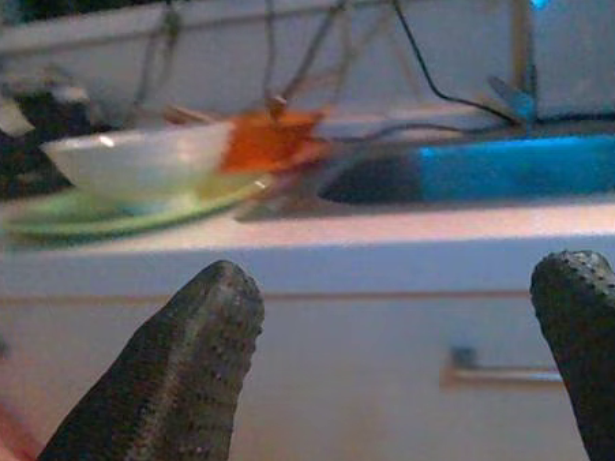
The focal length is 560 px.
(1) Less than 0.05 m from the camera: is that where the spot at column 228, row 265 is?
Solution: No.
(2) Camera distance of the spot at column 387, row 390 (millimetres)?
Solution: 383 mm.
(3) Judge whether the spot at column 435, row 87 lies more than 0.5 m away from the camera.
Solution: Yes.
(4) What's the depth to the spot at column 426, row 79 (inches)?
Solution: 32.1 in.
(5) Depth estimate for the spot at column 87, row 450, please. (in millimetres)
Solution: 62 mm.
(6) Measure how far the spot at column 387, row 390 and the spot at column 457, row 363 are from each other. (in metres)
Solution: 0.056 m.
